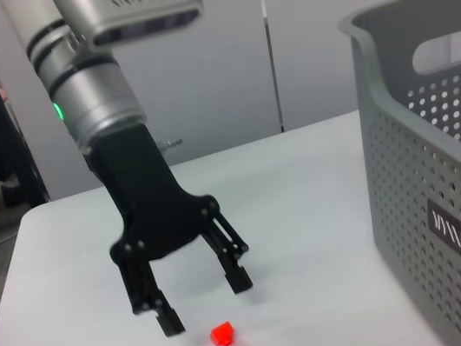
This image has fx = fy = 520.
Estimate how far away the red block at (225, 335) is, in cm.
39.5
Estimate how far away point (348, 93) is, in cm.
77.7
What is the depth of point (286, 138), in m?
0.68
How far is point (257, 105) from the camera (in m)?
0.79
